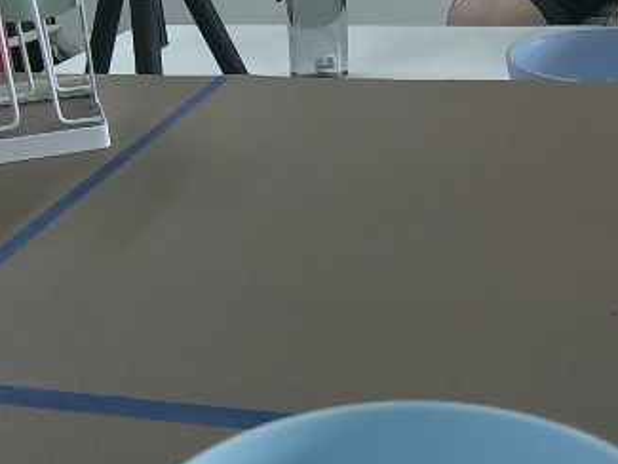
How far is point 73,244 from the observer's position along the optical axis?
406 millimetres

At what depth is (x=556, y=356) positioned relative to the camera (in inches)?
11.86

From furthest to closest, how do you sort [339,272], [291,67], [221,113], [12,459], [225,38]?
[291,67]
[225,38]
[221,113]
[339,272]
[12,459]

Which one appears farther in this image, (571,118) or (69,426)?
(571,118)

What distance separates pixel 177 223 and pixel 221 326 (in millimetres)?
101

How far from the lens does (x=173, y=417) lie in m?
0.28

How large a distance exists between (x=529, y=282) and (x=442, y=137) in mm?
181

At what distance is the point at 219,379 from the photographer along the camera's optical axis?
0.30 meters

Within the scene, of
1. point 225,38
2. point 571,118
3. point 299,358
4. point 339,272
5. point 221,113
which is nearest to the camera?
point 299,358

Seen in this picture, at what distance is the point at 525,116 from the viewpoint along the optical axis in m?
0.54

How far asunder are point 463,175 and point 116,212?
0.579 ft

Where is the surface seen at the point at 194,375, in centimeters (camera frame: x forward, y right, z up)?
(30.3, -3.9, -4.9)

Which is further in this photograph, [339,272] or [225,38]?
[225,38]

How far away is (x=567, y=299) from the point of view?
0.34m

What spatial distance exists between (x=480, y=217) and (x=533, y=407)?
146 millimetres

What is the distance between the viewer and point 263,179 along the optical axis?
0.47m

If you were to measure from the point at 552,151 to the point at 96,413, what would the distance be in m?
0.30

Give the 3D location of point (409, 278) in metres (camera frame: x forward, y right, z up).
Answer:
(0.358, 0.041, -0.019)

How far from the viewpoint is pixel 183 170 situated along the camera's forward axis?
487mm

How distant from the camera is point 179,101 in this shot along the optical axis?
1.988 feet

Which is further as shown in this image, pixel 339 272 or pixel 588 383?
pixel 339 272

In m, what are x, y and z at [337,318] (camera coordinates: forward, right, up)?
(0.333, 0.011, -0.033)

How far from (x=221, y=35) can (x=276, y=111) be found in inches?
12.27
